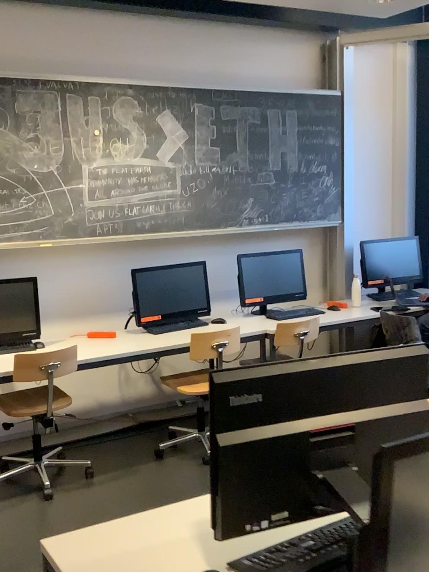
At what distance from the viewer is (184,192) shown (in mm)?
4949

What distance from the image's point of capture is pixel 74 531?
5.76ft

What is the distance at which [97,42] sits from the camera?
4.76 m

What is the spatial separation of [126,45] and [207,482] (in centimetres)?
398

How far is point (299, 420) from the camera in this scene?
61.7 inches

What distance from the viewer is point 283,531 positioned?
1.65 m

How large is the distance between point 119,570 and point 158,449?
292 centimetres

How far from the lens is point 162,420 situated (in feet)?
16.0

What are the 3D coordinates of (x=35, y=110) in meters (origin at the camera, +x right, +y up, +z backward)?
(-1.11, 1.08, -4.32)

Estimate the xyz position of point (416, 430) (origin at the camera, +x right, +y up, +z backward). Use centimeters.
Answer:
(48, -35, -166)

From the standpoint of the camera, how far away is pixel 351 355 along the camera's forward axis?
1637 mm

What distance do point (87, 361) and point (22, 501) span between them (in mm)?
863

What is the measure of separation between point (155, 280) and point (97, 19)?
70.7 inches

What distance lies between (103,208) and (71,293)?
65cm

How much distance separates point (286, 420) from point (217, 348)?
2638 mm

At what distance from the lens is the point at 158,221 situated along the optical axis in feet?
15.9

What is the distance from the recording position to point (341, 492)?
5.25 ft

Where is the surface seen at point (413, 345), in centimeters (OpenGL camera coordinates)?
(49, -15, -172)
